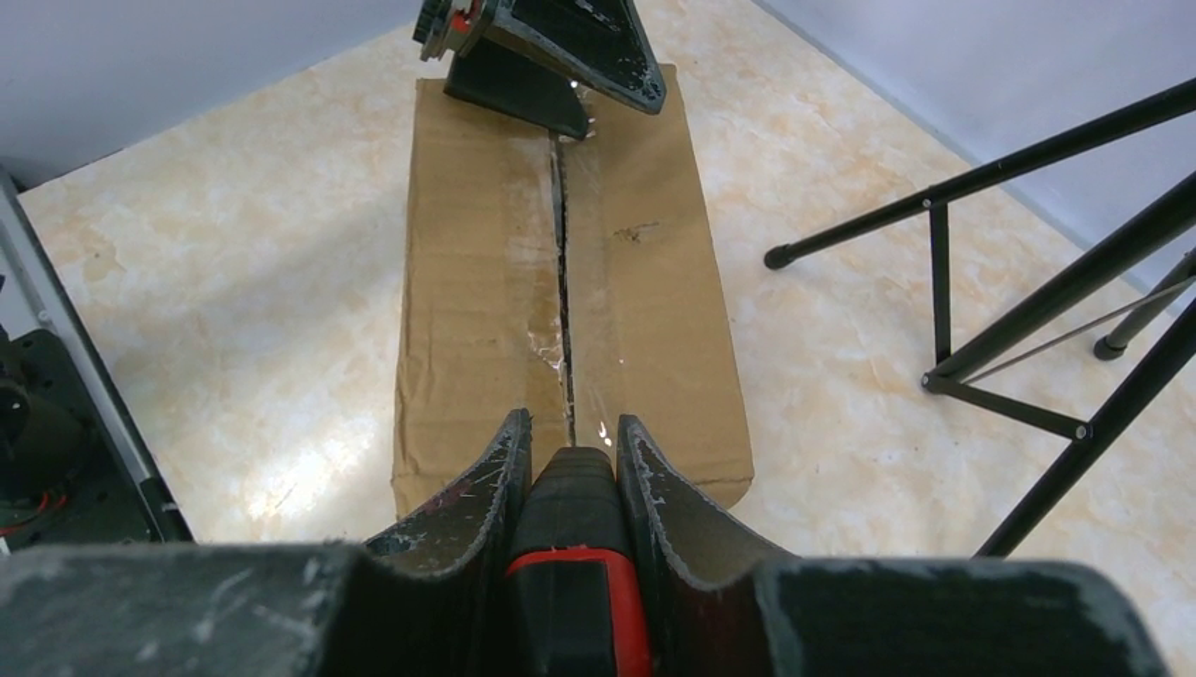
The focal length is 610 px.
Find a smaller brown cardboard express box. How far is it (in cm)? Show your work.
Location: (487, 289)
Edge pixels: (404, 293), (720, 285)
Size in pixels = sqrt((720 - 404)^2 + (293 - 285)^2) = 316 px
Actual size: about 14.8 cm
Distance = focal length * actual size / size in pixels = 610 * 14.8 / 316 = 28.6 cm
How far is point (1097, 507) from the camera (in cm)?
43.6
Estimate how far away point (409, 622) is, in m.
0.041
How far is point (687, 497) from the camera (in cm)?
9.3
